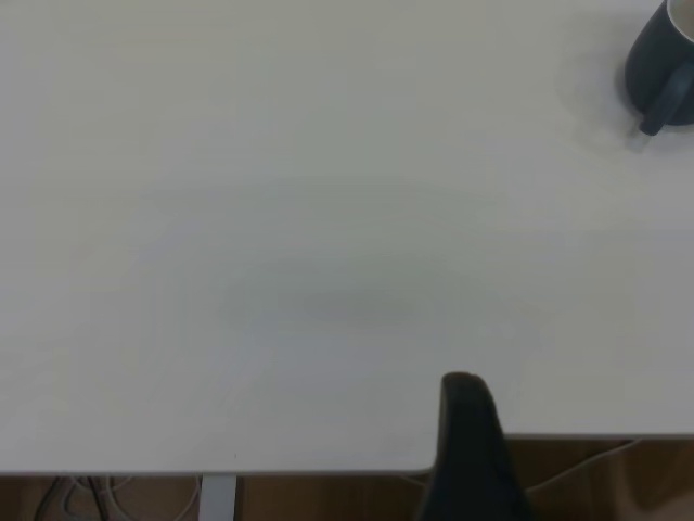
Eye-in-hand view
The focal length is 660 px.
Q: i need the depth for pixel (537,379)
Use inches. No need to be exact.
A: 19 in.
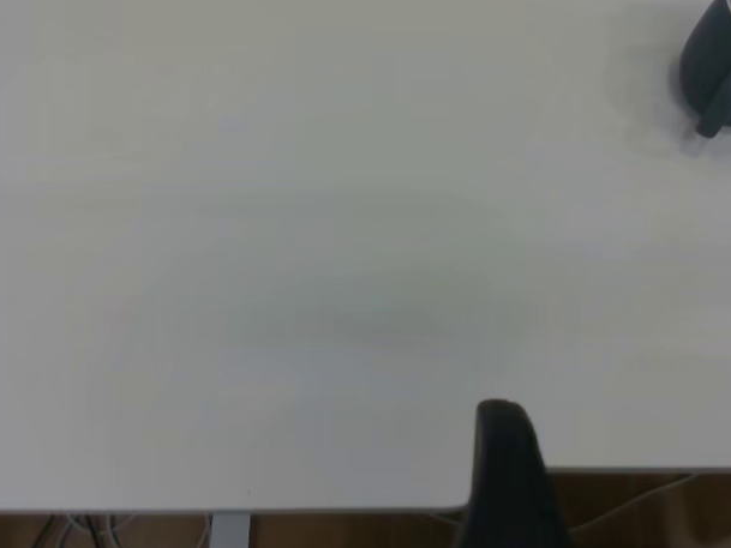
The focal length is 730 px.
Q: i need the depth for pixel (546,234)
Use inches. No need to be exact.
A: 21 in.
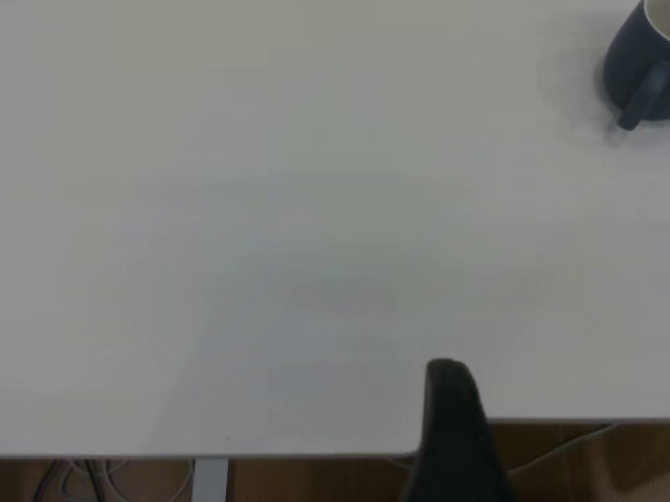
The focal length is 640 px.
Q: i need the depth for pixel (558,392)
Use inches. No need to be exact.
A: 19 in.
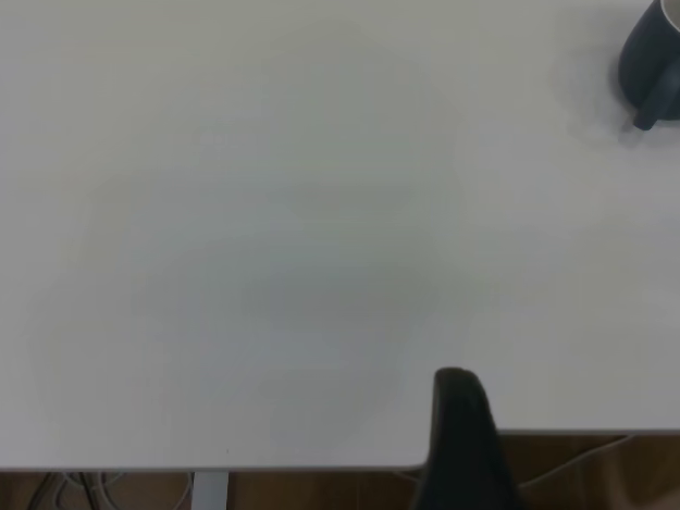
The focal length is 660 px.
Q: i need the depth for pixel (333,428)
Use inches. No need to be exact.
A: 18 in.
